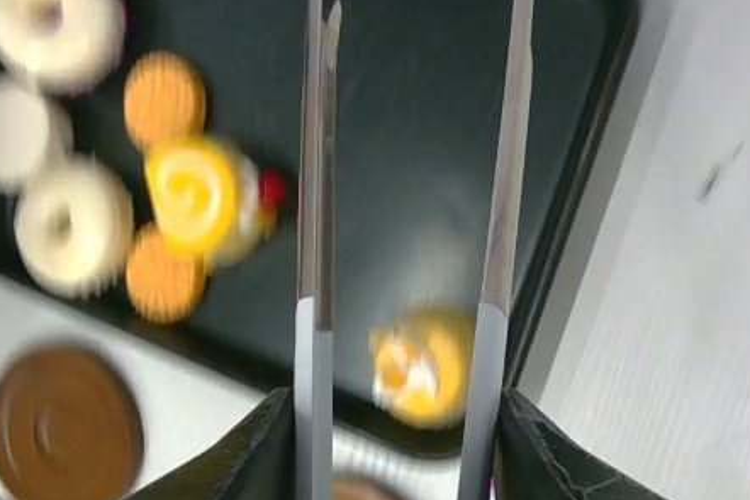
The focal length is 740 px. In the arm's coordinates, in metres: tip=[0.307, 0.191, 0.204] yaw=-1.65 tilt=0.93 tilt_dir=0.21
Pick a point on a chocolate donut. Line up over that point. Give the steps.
Chocolate donut: pixel (65, 426)
Spot straight below the gripper: (553, 352)
Offset right in the picture: about -0.281 m
Offset up in the picture: about -0.048 m
Picture right, in the arm's axes = (cos(yaw), sin(yaw)) = (cos(-1.65), sin(-1.65)) = (-0.079, -0.997)
Picture up, in the arm's axes = (-sin(yaw), cos(yaw)) = (0.997, -0.079)
Move = offset right * picture right + offset up * picture up = -0.281 * (-0.079, -0.997) + (-0.048) * (0.997, -0.079) = (-0.026, 0.284) m
Goal = tip + move = (0.307, 0.191) + (-0.026, 0.284) = (0.281, 0.475) m
Distance to move = sqrt((-0.026)^2 + 0.284^2) = 0.285 m
Lined up to begin with (within 0.02 m)? 0.285 >= 0.02, so no
